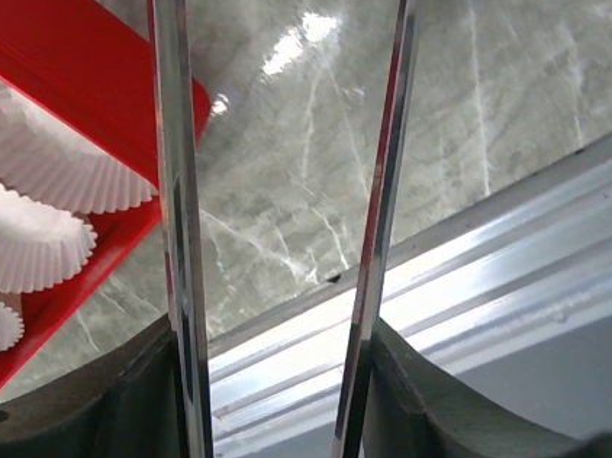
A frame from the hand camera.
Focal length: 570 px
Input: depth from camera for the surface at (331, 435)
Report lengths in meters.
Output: 0.375
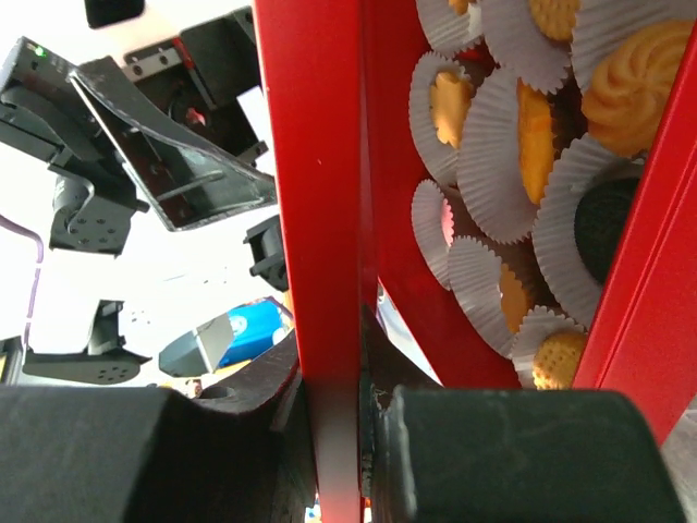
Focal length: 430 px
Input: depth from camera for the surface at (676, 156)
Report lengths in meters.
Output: 0.084
